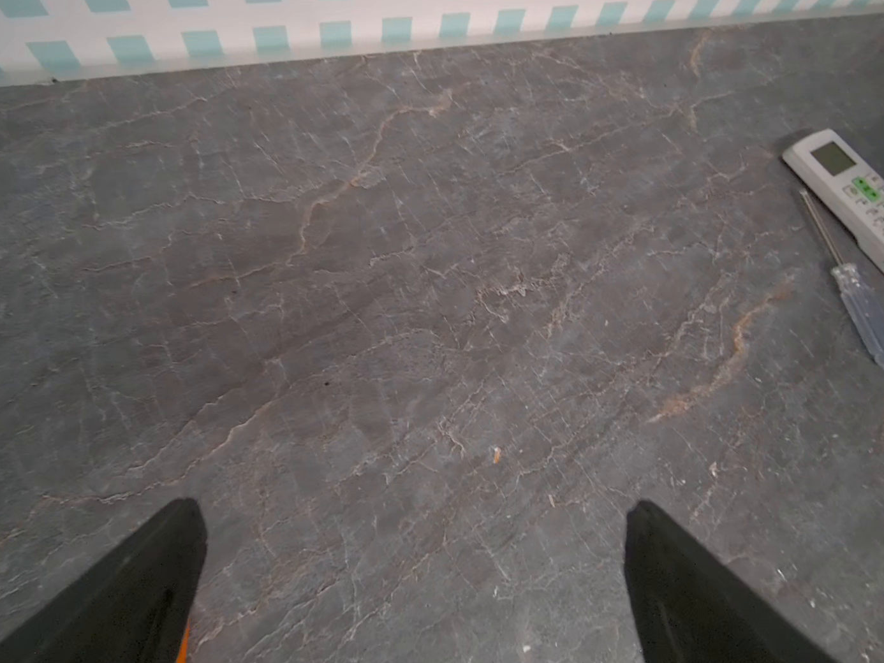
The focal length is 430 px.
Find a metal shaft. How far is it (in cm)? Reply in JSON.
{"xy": [807, 199], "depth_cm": 37.0}
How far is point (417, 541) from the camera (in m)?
0.241
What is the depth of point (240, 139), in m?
0.337
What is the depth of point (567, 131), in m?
0.375
